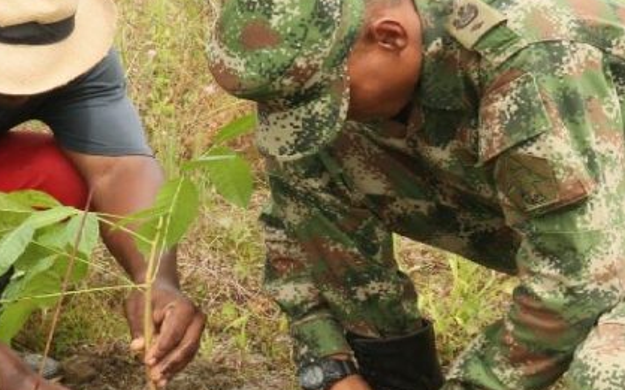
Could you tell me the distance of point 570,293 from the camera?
2123 mm

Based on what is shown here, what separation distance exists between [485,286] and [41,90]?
1485mm

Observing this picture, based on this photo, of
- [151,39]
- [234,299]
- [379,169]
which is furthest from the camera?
[151,39]

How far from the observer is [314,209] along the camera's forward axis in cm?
263

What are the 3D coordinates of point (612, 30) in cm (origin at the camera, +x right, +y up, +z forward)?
(52, 28, 219)

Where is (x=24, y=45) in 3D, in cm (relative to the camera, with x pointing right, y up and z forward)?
(-58, 30, 246)

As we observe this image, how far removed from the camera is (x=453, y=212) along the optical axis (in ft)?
8.70

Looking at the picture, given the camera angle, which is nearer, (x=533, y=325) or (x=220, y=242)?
(x=533, y=325)

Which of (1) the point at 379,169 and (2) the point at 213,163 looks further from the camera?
(1) the point at 379,169

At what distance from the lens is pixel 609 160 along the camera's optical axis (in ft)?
6.78

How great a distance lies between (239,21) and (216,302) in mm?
1468

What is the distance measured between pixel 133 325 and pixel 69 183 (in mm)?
627

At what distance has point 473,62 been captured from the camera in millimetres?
2123

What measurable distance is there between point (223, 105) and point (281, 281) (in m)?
1.50

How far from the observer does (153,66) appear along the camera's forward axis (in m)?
4.10

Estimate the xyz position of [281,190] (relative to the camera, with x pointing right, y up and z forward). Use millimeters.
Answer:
(-66, 10, 2661)

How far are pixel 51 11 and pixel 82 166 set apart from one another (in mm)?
605

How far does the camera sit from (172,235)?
208cm

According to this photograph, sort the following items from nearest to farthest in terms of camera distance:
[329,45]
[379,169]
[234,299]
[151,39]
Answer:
[329,45], [379,169], [234,299], [151,39]

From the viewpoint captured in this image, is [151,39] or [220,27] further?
[151,39]

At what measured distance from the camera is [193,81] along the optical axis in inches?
165

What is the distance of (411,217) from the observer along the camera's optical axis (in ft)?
8.76

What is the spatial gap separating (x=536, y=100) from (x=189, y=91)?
2301 mm
